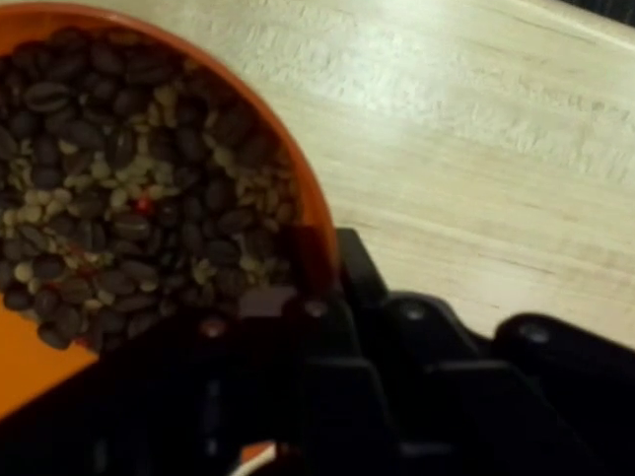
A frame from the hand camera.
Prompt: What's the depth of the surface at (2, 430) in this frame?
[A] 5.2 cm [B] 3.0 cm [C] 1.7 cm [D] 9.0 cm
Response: [D]

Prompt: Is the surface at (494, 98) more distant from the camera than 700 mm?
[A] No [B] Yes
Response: [A]

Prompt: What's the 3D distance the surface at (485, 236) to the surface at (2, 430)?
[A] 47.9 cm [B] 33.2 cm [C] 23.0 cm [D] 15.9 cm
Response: [C]

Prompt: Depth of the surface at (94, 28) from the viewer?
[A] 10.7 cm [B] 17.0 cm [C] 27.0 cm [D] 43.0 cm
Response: [B]

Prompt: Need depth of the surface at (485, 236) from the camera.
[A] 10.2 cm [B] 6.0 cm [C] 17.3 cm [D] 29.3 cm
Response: [D]

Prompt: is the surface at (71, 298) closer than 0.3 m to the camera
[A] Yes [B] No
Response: [A]

